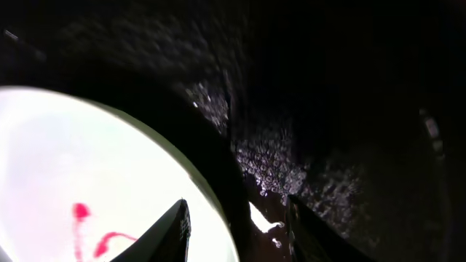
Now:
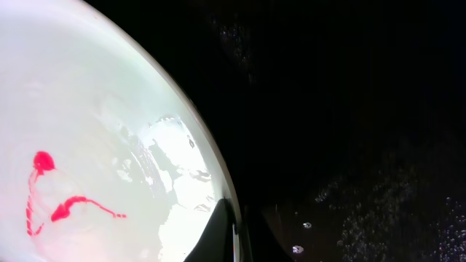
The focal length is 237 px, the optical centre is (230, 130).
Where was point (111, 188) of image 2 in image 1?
[133, 220]
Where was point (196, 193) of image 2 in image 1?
[198, 220]
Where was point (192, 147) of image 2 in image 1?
[192, 186]
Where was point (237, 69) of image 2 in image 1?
[220, 130]
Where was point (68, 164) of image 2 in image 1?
[101, 203]
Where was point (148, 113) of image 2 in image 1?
[159, 163]
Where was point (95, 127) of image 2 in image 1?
[120, 175]
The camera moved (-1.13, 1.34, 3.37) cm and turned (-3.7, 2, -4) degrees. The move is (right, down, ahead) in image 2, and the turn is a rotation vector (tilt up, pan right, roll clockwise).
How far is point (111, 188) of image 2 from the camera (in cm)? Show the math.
Same point in image 1: (133, 220)
Lens distortion: small
Corrected for the turn = (133, 220) rotated by (3.7, -2, 4) degrees = (120, 197)
Parallax in x = 120 - 111 = 9 px, too small to triangulate
Depth by eye ≈ 10.6 cm
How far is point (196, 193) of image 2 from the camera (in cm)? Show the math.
Same point in image 1: (198, 220)
Lens distortion: small
Corrected for the turn = (198, 220) rotated by (3.7, -2, 4) degrees = (185, 201)
Parallax in x = 185 - 196 = -11 px
Pixels from centre = 185 - 230 = -45 px
Depth = (focal length * move right - pixels from centre * move ahead) / parallax = (237 * (-1.13) - (-45) * 3.37) / (-11) = (-267.81 - (-151.65)) / (-11) = -116.16 / (-11) = 10.6 cm
